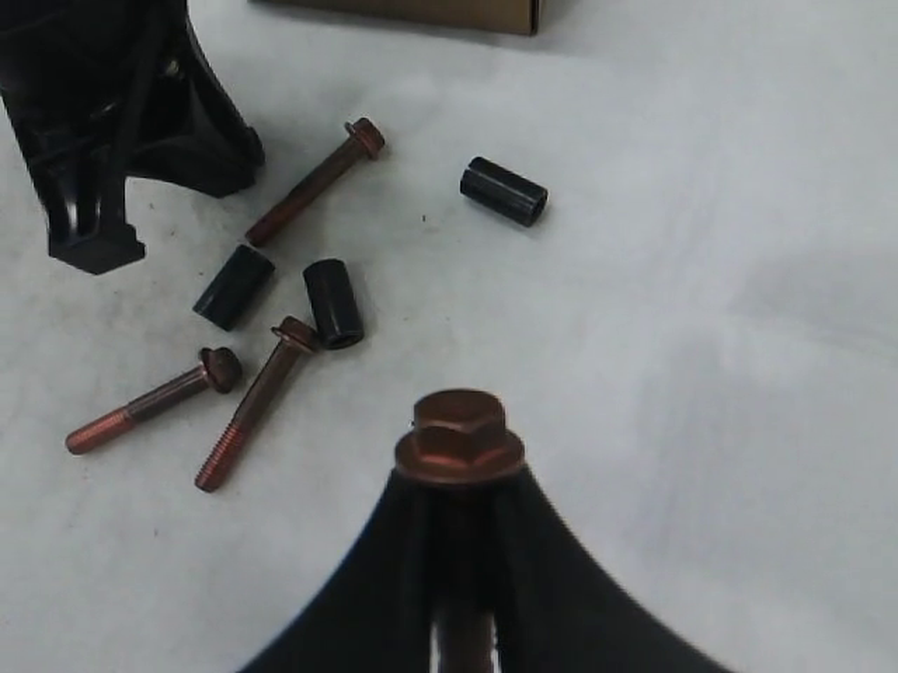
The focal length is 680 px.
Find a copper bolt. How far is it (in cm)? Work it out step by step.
Position in the image: (366, 140)
Edges: (267, 243), (374, 127)
Size in the image = √((374 - 267)² + (243 - 127)²) = 158 px
Physical size ≈ 7.0 cm
Distance = focal length × physical size / size in the image = 680 × 7.0 / 158 = 30.1 cm
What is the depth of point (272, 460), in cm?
27.4
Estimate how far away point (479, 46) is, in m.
0.318
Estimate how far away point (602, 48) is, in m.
0.307
